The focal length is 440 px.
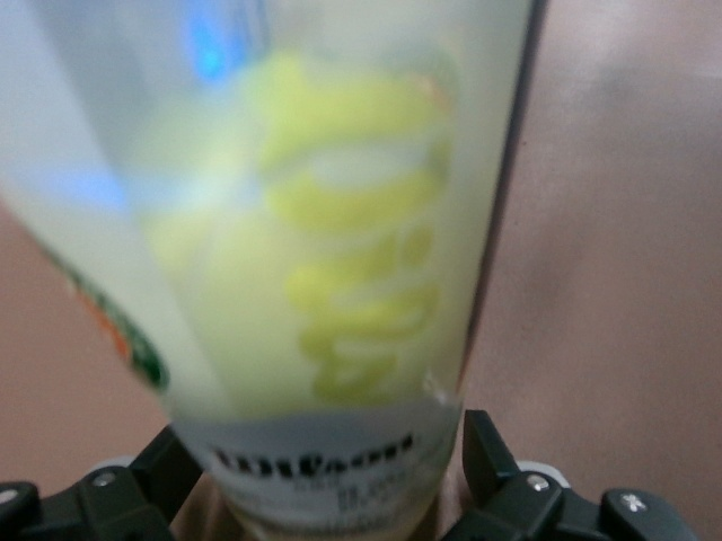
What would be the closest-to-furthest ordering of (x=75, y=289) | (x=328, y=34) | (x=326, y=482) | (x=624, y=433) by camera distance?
(x=326, y=482) → (x=624, y=433) → (x=328, y=34) → (x=75, y=289)

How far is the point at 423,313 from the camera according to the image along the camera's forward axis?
0.14 metres

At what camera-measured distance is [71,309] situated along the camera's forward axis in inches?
8.48

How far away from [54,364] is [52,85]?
11.8 cm

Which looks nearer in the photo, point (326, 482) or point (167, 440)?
point (326, 482)

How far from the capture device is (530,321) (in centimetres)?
19.8

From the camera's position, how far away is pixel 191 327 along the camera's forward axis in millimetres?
99

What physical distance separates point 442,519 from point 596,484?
0.174ft

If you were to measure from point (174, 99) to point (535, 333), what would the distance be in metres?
0.17

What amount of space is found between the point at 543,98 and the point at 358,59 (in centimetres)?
24.5

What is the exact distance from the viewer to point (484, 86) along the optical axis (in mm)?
270

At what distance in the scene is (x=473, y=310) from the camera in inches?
8.09

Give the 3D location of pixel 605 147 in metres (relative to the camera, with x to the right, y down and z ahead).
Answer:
(0.170, -0.091, 0.306)

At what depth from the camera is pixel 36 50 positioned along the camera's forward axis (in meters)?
0.18

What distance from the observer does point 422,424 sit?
0.10 m

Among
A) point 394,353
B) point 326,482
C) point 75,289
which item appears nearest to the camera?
point 326,482

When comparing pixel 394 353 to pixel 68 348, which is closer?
pixel 394 353

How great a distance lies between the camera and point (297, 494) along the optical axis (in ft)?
0.30

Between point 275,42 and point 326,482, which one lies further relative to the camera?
point 275,42

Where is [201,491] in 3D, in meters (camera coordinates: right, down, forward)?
(-0.056, 0.074, 0.149)

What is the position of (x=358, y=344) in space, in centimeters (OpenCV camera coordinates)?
(-0.1, 1.6, 10.1)

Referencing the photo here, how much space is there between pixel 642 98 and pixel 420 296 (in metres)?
0.34

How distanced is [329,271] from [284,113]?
0.07m
